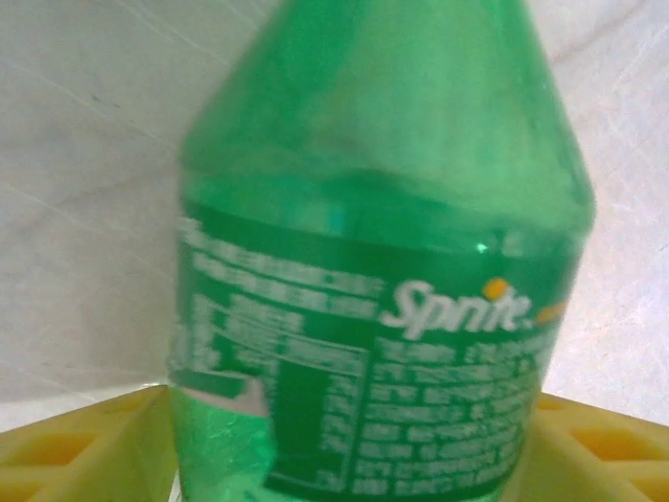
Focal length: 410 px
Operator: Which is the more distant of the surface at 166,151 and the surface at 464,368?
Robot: surface at 166,151
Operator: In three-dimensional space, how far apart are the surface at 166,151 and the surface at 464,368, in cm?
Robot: 7.2
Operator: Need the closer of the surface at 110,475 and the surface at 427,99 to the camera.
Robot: surface at 110,475
